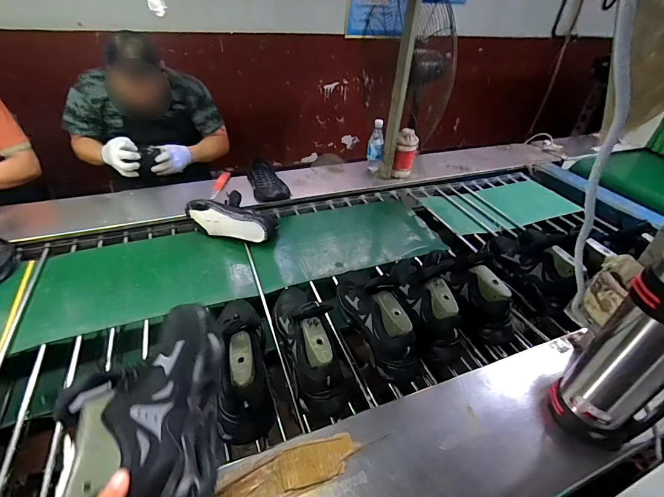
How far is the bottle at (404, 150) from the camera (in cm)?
143.9
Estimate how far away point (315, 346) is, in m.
0.690
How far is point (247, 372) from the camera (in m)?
0.592
